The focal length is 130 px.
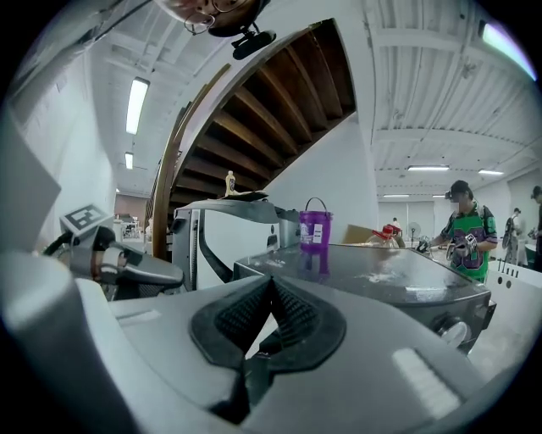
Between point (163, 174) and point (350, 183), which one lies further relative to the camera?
point (350, 183)

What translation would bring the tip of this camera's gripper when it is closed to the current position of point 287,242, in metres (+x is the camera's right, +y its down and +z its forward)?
(0.147, 0.230, 1.104)

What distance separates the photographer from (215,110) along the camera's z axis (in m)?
0.79

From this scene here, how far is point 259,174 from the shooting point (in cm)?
172.6

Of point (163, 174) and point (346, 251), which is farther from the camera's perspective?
point (163, 174)

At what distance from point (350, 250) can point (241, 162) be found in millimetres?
1409

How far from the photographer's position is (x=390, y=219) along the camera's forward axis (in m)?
4.46

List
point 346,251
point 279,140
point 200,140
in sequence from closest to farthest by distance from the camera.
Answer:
point 346,251 < point 200,140 < point 279,140

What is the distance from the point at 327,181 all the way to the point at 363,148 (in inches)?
26.27

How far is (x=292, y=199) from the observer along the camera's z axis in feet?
5.83

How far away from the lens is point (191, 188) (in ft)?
4.48

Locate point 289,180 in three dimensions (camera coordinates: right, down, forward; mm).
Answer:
(235, -488, 1813)

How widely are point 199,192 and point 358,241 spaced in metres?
1.94

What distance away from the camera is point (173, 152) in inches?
45.74

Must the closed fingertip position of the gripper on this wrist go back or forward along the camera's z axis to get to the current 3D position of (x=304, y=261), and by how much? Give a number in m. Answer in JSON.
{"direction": "forward", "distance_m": 0.266}

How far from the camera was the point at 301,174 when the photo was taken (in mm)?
1727

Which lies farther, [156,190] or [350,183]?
[350,183]

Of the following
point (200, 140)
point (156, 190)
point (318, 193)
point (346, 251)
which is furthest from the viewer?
point (318, 193)

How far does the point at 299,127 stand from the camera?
133.9cm

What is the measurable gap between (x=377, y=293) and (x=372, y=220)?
1.50m

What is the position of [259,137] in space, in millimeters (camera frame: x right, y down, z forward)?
(-156, -875, 1340)

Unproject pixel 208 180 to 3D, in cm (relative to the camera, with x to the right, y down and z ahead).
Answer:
(-84.1, -43.9, 153.8)

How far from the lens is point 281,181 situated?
187.0 centimetres

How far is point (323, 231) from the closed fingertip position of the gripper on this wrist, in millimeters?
497

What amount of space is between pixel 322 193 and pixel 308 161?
49.9cm

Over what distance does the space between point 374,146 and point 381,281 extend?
2.62 m

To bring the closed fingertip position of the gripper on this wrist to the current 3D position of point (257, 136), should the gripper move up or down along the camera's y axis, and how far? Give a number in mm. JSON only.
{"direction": "up", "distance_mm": 923}
